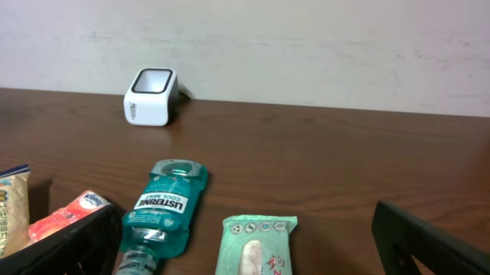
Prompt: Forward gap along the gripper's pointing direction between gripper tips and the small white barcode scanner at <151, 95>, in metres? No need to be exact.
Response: 0.39 m or so.

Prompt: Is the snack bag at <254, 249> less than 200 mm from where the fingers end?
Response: yep

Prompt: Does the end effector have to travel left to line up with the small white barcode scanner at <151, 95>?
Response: yep

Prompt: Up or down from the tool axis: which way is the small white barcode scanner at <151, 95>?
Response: You'd move down.

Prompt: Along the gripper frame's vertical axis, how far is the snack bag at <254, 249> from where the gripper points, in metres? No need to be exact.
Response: It's 0.12 m down in the gripper's frame.

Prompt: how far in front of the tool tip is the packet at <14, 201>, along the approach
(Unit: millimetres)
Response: Approx. 145 mm.

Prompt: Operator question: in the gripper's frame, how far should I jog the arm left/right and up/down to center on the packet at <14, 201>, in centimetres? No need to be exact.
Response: The gripper should go 25 cm left and 11 cm down.

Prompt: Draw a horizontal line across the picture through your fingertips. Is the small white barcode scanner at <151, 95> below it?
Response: Nope.

